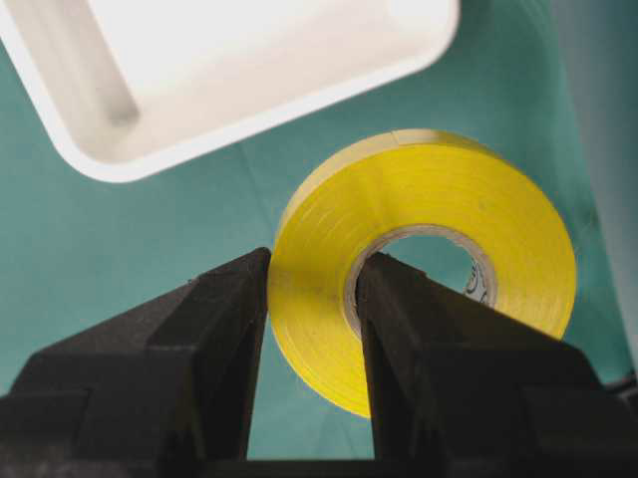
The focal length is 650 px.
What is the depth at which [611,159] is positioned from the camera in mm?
427

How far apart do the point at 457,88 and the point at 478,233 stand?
278 millimetres

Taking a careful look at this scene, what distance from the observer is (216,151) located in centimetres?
37.9

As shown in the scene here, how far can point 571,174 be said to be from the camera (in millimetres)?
429

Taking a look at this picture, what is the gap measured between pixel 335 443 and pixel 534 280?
0.340 meters

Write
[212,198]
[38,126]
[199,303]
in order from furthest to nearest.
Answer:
[212,198] → [38,126] → [199,303]

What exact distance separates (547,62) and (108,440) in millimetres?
393

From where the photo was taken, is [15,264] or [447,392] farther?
[15,264]

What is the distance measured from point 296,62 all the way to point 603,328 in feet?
0.956

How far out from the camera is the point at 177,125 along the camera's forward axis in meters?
0.360

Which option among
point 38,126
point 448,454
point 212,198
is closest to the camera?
point 448,454

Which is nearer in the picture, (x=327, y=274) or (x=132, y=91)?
(x=327, y=274)

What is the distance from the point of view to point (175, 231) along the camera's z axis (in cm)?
38.9

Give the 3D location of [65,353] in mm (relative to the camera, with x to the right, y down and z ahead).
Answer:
(-34, 14, 88)

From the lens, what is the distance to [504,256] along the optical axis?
0.142 m

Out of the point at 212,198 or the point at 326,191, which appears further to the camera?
the point at 212,198

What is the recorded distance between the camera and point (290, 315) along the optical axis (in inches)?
5.82

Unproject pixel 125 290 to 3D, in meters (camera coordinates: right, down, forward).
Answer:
(-0.115, 0.025, 0.394)

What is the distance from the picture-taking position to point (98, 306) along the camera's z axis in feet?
1.292

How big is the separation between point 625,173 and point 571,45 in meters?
0.095

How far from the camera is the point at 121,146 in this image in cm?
34.9

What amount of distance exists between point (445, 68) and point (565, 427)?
344mm

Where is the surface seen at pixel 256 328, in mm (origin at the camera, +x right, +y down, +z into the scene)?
(-13, 18, 147)
